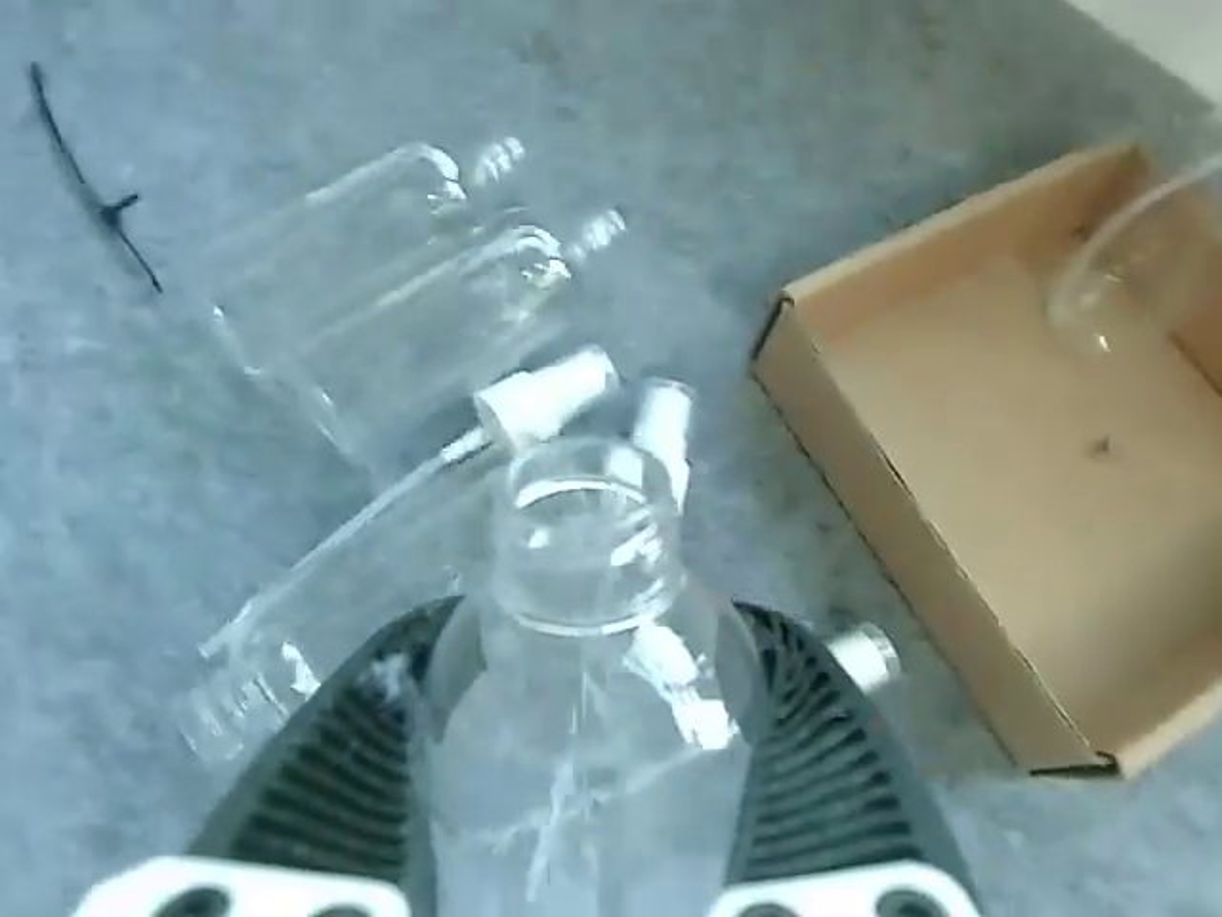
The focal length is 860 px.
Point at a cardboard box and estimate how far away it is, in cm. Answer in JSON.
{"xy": [1028, 478], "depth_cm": 28.2}
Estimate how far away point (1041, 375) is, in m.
0.30
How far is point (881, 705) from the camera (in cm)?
24.9
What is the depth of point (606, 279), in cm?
29.4
